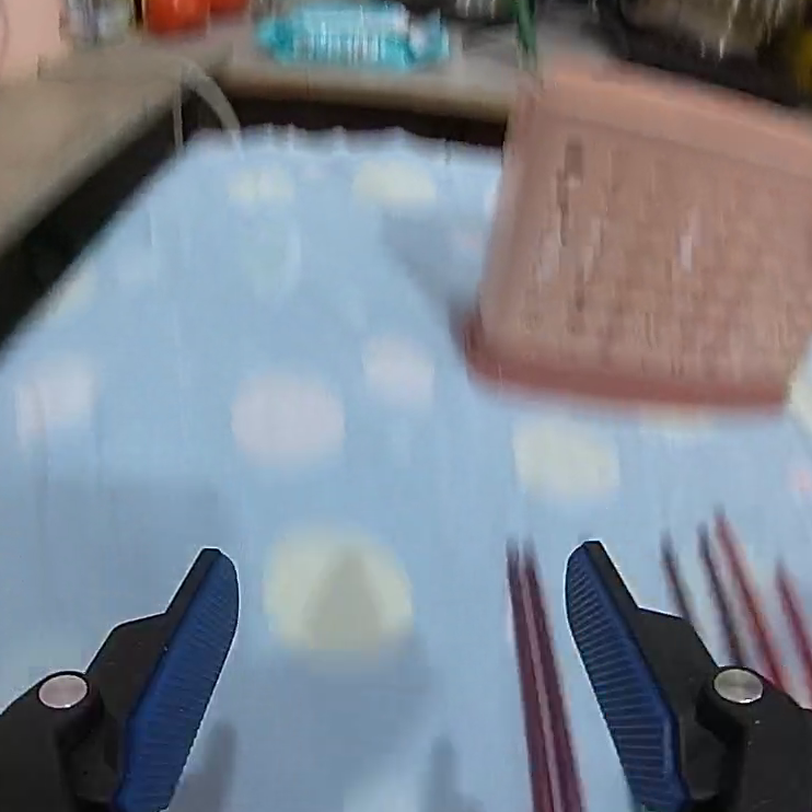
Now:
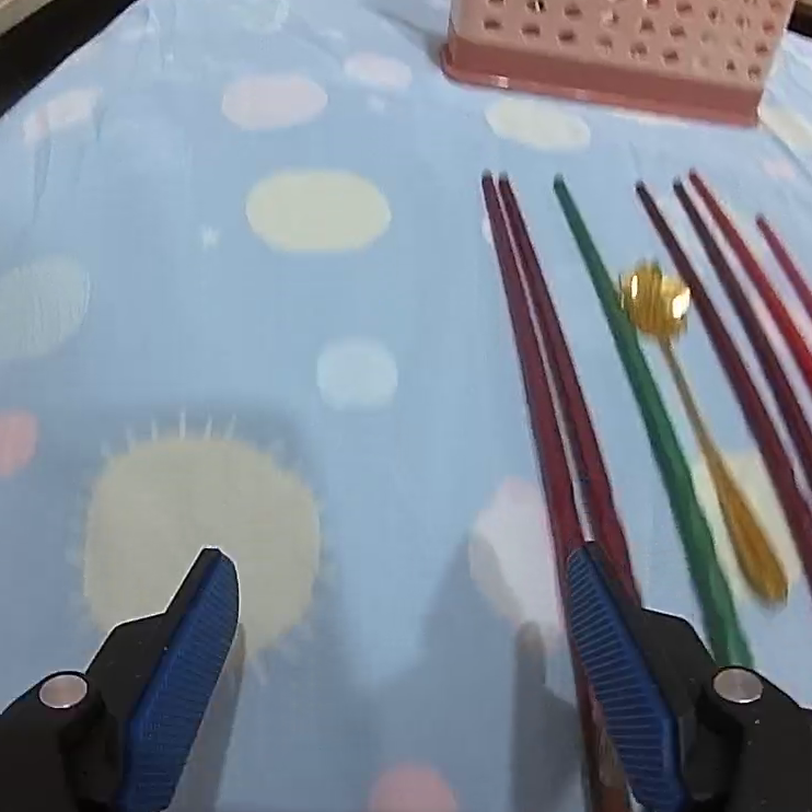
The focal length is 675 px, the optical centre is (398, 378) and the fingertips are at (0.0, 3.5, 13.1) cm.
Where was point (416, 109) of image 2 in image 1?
[440, 440]
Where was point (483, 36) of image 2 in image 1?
[517, 338]
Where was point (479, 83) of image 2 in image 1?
[506, 391]
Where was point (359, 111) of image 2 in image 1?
[379, 444]
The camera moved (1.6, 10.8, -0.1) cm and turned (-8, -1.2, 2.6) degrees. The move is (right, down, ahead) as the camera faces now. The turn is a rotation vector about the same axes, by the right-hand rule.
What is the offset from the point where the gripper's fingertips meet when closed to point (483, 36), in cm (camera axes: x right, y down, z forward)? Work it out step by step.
In image 1: (517, 338)
Lens distortion: too large to triangulate
Estimated depth ≈ 30.2 cm
Right of the camera ≈ 4.2 cm
Down from the camera ≈ -17.0 cm
Offset = (right, down, depth) - fingertips = (4.2, -17.0, 30.2) - (0.0, 3.5, 13.1) = (4.2, -20.5, 17.1) cm
Between the fingers? no
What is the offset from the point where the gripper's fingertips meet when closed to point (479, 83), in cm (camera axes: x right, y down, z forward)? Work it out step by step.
In image 1: (506, 391)
Lens distortion: too large to triangulate
Estimated depth ≈ 31.3 cm
Right of the camera ≈ 4.1 cm
Down from the camera ≈ -14.8 cm
Offset = (right, down, depth) - fingertips = (4.1, -14.8, 31.3) - (0.0, 3.5, 13.1) = (4.1, -18.3, 18.2) cm
Between the fingers? no
